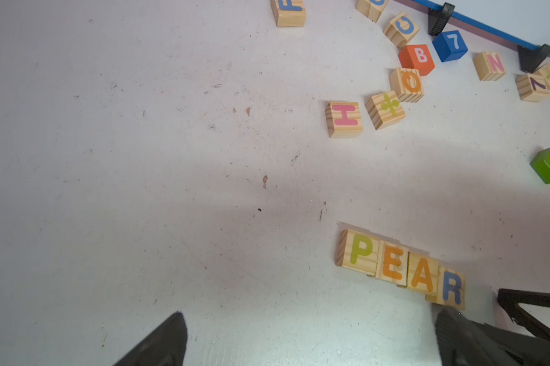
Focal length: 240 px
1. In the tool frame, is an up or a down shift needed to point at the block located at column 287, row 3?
up
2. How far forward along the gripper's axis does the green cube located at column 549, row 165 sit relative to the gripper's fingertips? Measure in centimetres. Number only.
19.8
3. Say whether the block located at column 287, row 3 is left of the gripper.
yes
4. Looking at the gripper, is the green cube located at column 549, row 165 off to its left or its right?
right
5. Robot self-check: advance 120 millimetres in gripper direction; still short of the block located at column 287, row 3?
yes
